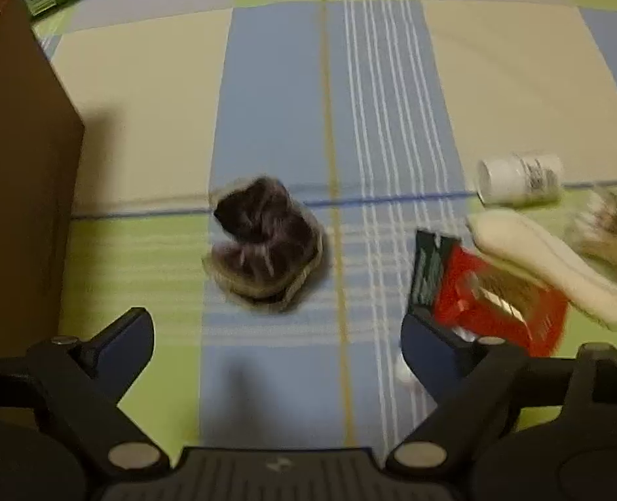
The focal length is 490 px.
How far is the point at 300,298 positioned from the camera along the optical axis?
0.812ft

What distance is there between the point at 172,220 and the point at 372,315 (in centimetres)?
12.1

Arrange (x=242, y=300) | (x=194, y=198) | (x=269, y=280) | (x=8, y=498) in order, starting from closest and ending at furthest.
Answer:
(x=8, y=498) → (x=269, y=280) → (x=242, y=300) → (x=194, y=198)

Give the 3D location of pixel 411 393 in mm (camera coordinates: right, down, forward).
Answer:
(50, 69, 226)

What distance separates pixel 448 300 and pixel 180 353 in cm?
13.3

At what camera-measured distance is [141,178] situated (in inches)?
10.98

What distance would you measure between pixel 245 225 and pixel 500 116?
181 mm

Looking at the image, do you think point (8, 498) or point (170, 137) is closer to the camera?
point (8, 498)

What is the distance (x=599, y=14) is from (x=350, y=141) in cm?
27.4

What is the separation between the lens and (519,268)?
24.9cm

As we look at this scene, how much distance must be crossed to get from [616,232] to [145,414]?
257mm

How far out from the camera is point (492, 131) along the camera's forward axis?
0.941 ft

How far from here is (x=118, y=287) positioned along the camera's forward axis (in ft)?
0.825

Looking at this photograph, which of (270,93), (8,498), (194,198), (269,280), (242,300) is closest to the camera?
(8,498)

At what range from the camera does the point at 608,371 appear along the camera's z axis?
0.086 meters

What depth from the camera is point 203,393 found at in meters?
0.228

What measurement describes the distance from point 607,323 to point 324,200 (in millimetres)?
174

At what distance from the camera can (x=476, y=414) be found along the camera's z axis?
0.242ft

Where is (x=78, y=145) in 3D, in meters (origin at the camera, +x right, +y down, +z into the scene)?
(-0.147, -0.065, 0.283)

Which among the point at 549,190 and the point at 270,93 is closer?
the point at 549,190

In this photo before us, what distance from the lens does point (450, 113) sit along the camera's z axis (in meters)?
0.293

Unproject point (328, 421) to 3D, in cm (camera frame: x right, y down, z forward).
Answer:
(1.0, 8.1, 22.1)
